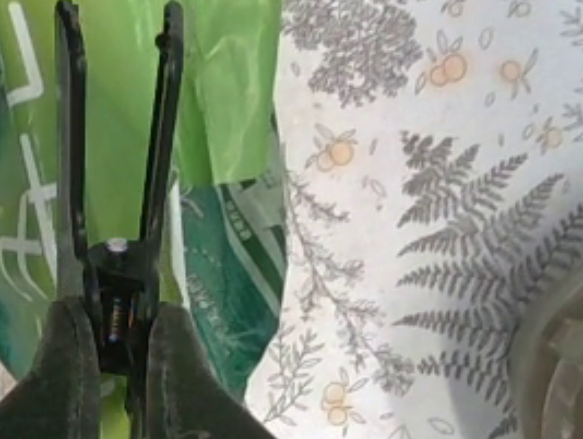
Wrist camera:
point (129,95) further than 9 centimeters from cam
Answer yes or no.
yes
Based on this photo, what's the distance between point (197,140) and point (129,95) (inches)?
1.4 inches
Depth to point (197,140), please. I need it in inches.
9.7 inches
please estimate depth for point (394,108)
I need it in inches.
15.0 inches
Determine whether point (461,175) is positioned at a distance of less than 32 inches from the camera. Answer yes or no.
yes
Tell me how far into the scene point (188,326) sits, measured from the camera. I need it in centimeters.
13.2 centimeters
